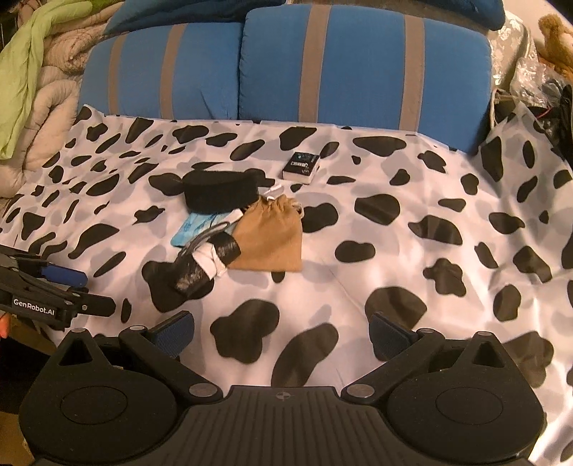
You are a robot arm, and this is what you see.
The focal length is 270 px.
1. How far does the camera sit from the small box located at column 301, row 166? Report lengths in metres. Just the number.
0.451
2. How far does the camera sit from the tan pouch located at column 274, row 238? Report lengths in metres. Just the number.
0.342
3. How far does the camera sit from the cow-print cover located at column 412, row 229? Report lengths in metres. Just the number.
0.345
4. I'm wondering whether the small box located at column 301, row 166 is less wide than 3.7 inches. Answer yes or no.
Yes.
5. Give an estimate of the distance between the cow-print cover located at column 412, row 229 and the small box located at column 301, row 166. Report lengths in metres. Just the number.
0.217
